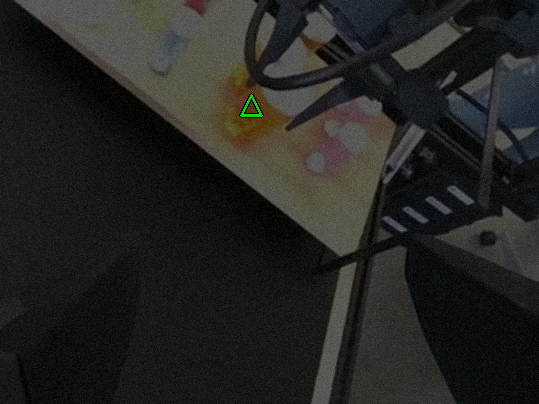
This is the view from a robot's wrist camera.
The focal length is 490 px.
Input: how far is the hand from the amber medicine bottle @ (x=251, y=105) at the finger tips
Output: 31.7 cm
